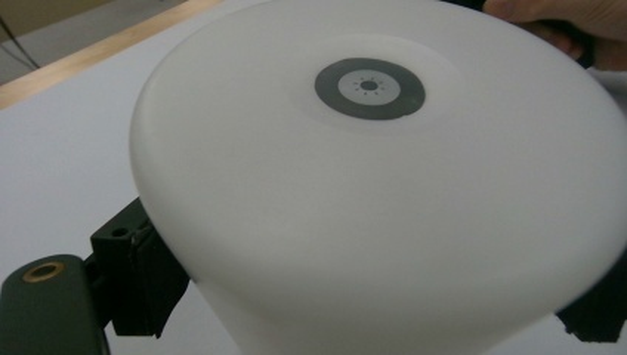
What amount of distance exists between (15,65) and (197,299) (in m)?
1.675

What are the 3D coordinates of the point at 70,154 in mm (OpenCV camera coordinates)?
(-189, -18, 247)

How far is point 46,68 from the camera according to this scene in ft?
1.240

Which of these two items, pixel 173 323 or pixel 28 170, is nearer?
pixel 173 323

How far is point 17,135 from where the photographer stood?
0.266 m

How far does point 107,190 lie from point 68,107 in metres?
0.125

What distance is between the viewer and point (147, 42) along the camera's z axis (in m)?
0.360

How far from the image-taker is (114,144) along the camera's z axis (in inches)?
9.97

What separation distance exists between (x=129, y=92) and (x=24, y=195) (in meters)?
0.124

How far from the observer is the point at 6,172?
238 millimetres

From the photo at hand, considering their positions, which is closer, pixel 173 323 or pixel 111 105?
pixel 173 323

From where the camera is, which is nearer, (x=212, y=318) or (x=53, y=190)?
(x=212, y=318)

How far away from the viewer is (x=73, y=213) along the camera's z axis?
21.1 centimetres

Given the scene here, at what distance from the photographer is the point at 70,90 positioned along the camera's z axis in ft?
1.000

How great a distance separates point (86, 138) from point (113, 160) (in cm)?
4.2

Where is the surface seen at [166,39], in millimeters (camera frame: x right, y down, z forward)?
(-168, -158, 363)

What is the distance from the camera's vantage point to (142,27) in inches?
16.90

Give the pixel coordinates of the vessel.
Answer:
[385, 215]
